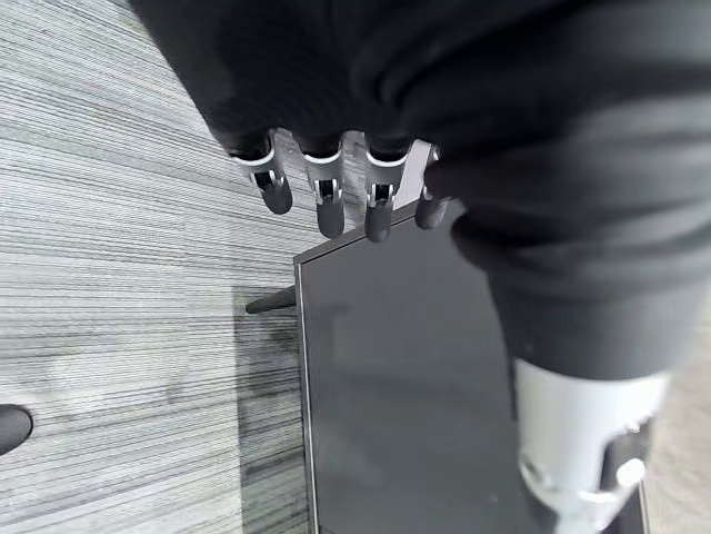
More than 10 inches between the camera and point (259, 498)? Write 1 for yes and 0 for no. 1
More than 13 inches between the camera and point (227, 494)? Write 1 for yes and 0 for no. 1
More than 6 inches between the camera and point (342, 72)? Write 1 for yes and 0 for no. 0
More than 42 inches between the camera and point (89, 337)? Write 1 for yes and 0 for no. 0
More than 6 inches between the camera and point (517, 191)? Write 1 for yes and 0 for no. 0
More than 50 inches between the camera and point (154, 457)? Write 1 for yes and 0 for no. 0
